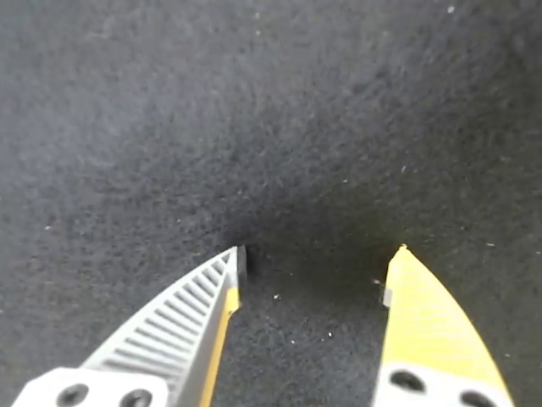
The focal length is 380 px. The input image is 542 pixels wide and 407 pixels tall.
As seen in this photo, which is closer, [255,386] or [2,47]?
[2,47]

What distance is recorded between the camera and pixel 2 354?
0.363 ft

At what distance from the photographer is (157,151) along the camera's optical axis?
0.081 m

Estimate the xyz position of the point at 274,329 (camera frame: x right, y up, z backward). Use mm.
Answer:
(1, -34, -105)

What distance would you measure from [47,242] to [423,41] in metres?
0.093

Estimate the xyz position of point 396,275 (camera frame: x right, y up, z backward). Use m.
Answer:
(0.031, -0.017, -0.093)

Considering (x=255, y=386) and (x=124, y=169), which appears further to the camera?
(x=255, y=386)

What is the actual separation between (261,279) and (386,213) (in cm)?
3.5

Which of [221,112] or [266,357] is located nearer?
[221,112]

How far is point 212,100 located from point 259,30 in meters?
0.016

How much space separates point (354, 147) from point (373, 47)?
0.062ft

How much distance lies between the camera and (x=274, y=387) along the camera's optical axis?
0.378 feet

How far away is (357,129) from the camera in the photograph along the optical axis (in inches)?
3.04

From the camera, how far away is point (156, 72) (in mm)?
74

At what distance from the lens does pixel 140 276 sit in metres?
0.097

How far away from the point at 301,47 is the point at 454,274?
2.60 inches

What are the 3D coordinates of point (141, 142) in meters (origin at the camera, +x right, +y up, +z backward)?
(-0.027, 0.013, -0.080)

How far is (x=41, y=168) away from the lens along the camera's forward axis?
0.084 metres

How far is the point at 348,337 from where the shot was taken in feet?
0.345

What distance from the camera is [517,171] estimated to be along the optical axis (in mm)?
81
